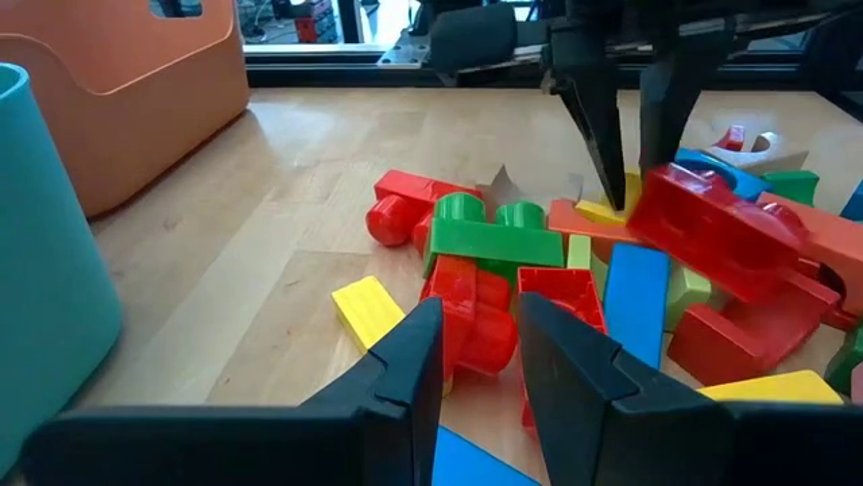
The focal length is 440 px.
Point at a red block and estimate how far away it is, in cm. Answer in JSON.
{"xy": [732, 238], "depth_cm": 17.0}
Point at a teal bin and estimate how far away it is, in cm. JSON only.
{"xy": [58, 294], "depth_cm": 17.3}
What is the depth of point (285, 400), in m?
0.185
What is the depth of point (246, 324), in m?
0.219
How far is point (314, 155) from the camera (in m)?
0.362
